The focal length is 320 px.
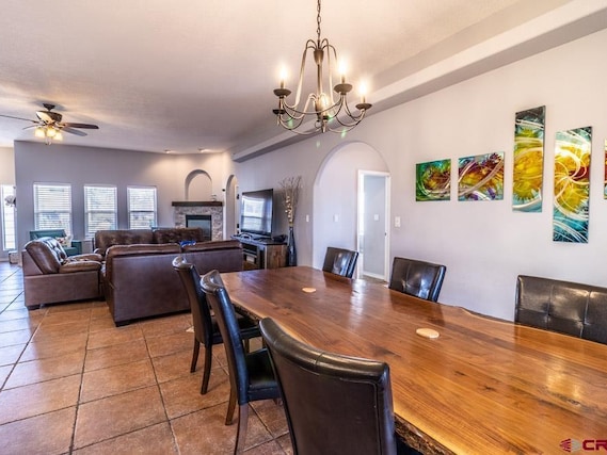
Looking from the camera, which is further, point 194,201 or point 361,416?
point 194,201

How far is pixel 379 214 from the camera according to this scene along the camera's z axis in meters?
6.45

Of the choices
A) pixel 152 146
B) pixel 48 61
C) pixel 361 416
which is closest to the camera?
pixel 361 416

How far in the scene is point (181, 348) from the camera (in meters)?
3.10

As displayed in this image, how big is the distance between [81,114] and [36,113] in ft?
1.85

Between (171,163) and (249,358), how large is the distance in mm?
8075

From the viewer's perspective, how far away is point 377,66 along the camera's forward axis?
3417 millimetres

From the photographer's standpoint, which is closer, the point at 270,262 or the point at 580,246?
the point at 580,246

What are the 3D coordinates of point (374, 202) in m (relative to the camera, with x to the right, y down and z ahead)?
(1.43, -0.49, 6.54)

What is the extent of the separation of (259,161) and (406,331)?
19.2 ft

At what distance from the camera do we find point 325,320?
1689mm

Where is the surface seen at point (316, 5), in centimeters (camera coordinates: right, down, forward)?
(9, -163, 239)

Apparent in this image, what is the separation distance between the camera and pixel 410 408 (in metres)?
0.92

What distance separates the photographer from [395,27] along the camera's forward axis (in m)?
2.68

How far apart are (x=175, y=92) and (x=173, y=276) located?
7.66ft

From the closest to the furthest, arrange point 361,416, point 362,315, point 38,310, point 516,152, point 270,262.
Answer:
point 361,416 → point 362,315 → point 516,152 → point 38,310 → point 270,262

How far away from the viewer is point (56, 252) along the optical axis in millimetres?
4814

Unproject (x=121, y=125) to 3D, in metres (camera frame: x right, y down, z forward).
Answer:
(-3.27, -1.83, 5.76)

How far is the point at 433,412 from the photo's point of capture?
899 mm

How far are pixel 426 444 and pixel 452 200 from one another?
275 cm

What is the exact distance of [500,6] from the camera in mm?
2445

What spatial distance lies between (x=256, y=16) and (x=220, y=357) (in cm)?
288

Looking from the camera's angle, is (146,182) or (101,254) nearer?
(101,254)
